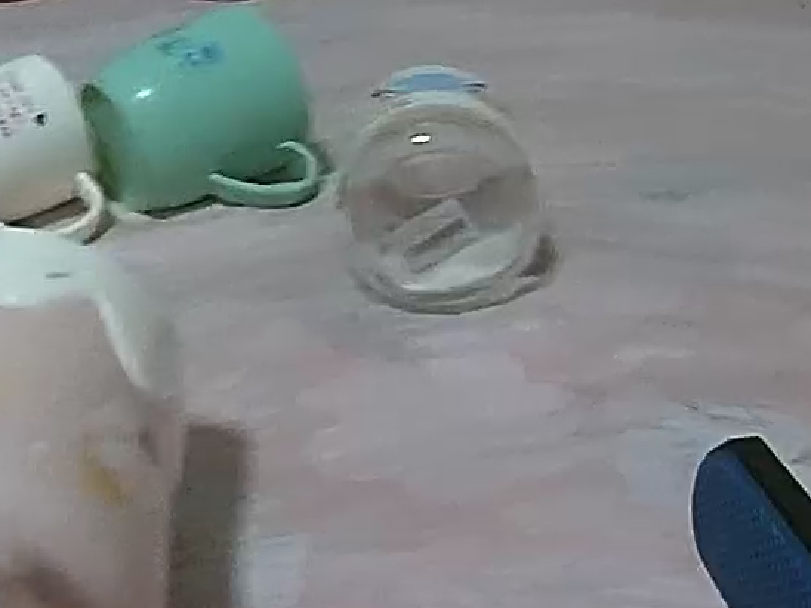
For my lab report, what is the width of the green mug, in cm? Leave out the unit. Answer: 10.8
